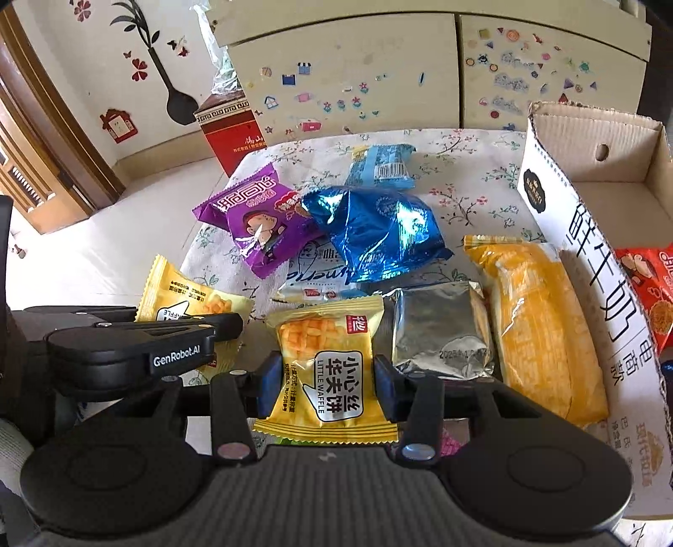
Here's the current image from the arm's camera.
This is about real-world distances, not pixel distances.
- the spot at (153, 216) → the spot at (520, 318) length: 1050 mm
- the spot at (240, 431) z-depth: 64 mm
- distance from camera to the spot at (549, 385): 122 mm
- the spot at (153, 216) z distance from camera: 905 mm
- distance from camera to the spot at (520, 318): 145 mm
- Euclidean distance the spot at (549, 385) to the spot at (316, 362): 118 mm
